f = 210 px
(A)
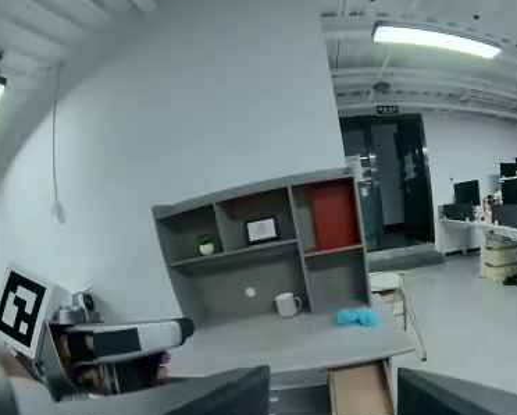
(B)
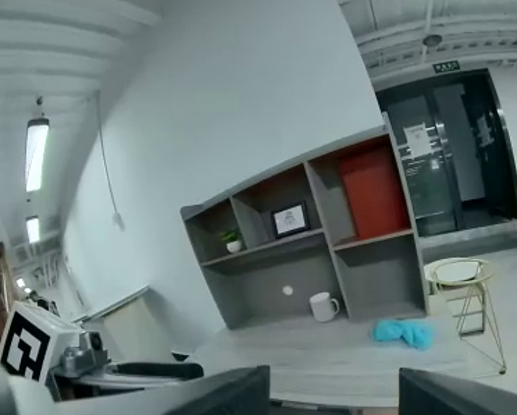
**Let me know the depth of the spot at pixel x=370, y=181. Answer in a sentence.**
The range from the camera to the spot at pixel x=370, y=181 is 2.0 feet.

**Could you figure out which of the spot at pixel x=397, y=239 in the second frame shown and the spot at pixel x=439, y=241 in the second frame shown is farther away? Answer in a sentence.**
Checking the spot at pixel x=397, y=239 in the second frame shown against the spot at pixel x=439, y=241 in the second frame shown, the farther from the camera turns out to be the spot at pixel x=439, y=241 in the second frame shown.

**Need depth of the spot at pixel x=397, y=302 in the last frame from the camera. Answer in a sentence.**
The photo places the spot at pixel x=397, y=302 in the last frame at a depth of 1.9 feet.

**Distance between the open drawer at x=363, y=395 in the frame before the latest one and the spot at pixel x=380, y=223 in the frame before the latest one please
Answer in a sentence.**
Between the open drawer at x=363, y=395 in the frame before the latest one and the spot at pixel x=380, y=223 in the frame before the latest one, the distance is 11.4 feet.

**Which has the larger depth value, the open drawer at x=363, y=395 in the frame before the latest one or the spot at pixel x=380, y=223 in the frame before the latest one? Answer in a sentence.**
Of the open drawer at x=363, y=395 in the frame before the latest one and the spot at pixel x=380, y=223 in the frame before the latest one, the one sitting further away is the spot at pixel x=380, y=223 in the frame before the latest one.

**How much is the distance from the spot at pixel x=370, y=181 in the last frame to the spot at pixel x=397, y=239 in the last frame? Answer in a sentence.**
The distance of the spot at pixel x=370, y=181 in the last frame from the spot at pixel x=397, y=239 in the last frame is about 0.7 feet.

